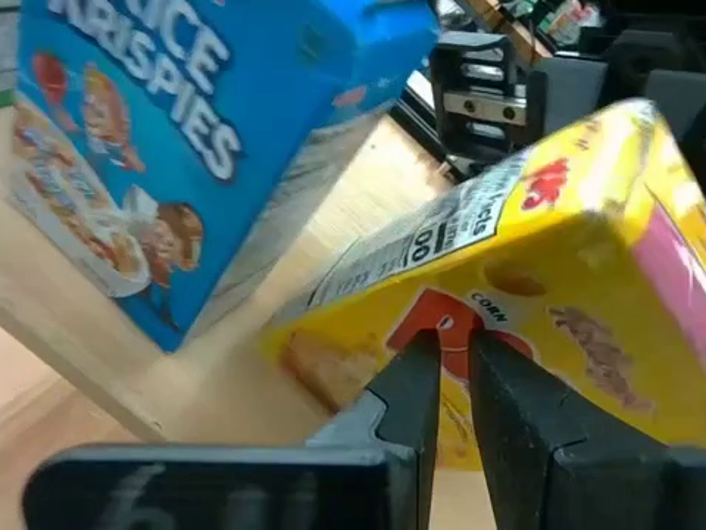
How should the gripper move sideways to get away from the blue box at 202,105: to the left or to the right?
Right
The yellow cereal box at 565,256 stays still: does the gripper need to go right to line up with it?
Yes
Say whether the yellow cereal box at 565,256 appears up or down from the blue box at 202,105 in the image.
Down
